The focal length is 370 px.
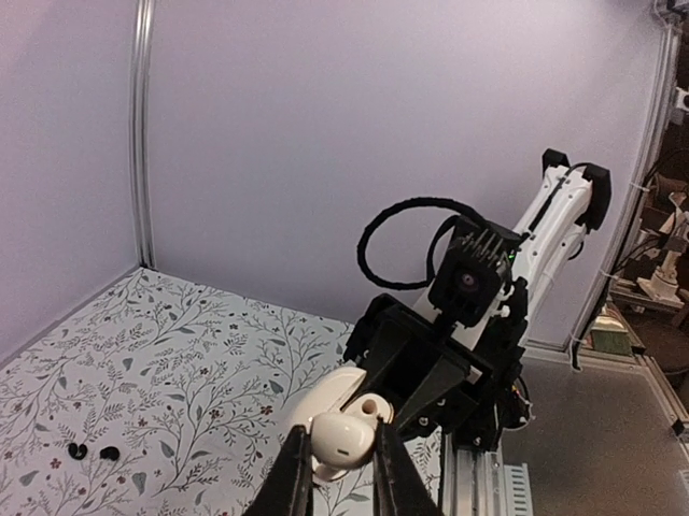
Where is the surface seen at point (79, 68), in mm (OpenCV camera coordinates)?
(-493, -348, 509)

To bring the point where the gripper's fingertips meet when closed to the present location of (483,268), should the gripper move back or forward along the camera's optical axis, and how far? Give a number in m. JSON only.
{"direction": "forward", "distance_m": 0.086}

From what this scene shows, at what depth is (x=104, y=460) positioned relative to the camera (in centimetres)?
35.1

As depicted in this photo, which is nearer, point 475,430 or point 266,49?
point 475,430

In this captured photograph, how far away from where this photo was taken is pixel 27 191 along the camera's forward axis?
0.470 metres

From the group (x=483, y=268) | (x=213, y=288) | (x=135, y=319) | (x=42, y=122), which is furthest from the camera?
(x=213, y=288)

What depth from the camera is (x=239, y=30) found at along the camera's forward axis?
0.600 metres

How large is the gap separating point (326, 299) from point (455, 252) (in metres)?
0.606

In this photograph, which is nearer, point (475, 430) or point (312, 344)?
point (475, 430)

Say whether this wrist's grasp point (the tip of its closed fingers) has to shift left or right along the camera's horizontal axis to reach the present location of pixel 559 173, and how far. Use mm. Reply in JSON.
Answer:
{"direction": "right", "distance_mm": 271}

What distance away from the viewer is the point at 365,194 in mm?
670

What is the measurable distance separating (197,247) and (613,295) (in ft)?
3.978

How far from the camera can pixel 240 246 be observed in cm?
77.9

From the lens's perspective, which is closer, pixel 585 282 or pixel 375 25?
pixel 375 25

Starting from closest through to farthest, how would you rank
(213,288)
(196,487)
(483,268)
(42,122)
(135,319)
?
(483,268) < (196,487) < (42,122) < (135,319) < (213,288)

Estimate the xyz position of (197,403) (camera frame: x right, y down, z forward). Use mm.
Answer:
(-209, 219, 476)

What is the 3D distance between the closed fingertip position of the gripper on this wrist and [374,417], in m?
0.076

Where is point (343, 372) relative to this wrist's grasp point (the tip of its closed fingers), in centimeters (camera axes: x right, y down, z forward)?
(0.1, 0.4, 7.3)

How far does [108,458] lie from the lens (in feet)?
1.155

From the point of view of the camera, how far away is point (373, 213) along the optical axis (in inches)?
26.85

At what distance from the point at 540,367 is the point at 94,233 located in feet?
3.152

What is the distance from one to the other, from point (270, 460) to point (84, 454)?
0.825 ft

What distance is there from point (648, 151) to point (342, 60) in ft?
1.909

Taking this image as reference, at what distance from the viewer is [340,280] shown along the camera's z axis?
75.1 centimetres

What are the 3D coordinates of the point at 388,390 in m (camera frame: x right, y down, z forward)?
(0.032, 0.096, 0.242)

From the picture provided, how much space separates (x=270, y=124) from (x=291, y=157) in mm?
76

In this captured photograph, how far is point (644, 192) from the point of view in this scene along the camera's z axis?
50.9 cm
